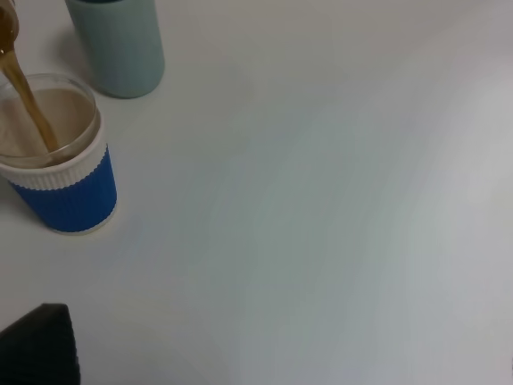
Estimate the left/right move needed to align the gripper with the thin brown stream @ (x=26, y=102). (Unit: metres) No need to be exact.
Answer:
Left: 0.15 metres
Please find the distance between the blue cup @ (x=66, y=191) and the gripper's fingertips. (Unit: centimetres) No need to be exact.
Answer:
26 centimetres
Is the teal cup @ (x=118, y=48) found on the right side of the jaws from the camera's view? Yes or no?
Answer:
No
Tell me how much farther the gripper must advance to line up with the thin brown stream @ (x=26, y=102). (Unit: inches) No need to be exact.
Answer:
8 inches
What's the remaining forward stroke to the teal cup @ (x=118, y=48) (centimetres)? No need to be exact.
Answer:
33 centimetres
